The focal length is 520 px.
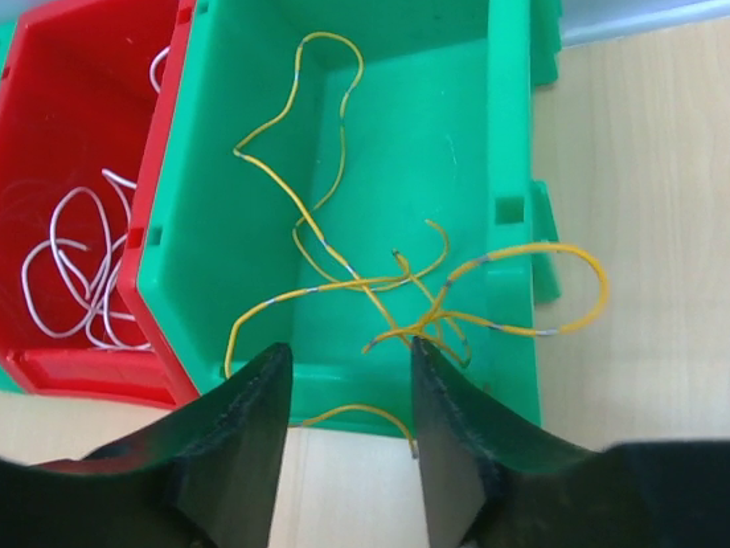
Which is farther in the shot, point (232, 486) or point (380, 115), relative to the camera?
point (380, 115)

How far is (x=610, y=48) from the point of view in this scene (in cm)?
20.4

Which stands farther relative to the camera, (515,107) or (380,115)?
(380,115)

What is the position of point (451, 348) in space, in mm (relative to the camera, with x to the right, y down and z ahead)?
(30, 26, 178)

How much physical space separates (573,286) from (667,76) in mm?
86

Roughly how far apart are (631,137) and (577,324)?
7.4 centimetres

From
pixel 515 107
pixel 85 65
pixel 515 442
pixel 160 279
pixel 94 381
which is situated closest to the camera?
pixel 515 442

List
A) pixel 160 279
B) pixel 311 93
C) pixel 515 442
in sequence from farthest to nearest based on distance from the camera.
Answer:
pixel 311 93, pixel 160 279, pixel 515 442

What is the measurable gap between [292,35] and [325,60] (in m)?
0.02

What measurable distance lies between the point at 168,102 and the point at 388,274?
0.10 meters

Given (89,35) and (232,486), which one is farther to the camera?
(89,35)

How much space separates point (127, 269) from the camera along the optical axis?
0.17 m

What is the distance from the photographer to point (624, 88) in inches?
7.75

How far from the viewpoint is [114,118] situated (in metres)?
0.29

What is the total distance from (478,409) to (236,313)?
120 millimetres

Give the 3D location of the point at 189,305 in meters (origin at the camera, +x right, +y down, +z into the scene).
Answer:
(-0.058, 0.010, 0.172)

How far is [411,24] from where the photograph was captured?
0.22m

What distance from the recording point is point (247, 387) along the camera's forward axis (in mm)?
105

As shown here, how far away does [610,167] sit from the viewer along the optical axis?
0.626 feet

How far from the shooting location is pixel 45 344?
24.8 centimetres

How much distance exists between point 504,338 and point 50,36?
0.26 metres

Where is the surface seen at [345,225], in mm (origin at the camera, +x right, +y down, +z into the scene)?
(-8, -21, 229)

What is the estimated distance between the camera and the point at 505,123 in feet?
0.41
